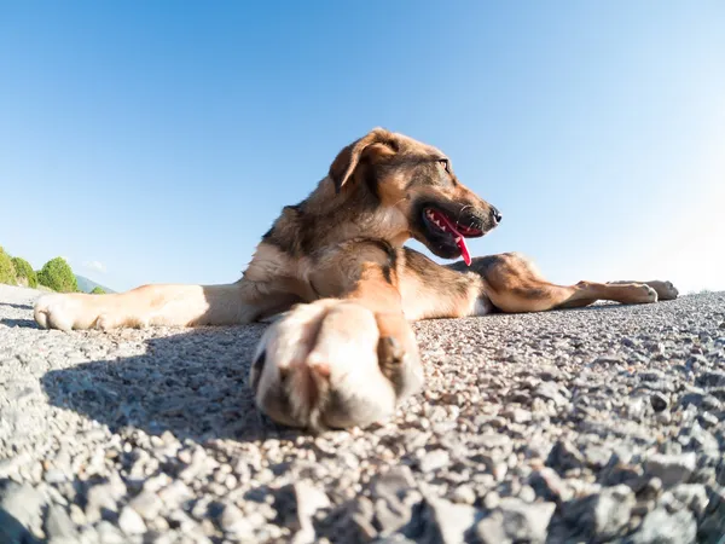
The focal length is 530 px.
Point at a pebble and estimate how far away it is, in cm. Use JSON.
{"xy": [671, 467], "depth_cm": 16.9}
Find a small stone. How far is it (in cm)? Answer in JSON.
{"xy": [603, 511], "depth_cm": 15.1}
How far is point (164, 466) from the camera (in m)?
0.177
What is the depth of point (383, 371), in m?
0.199
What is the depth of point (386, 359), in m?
0.199
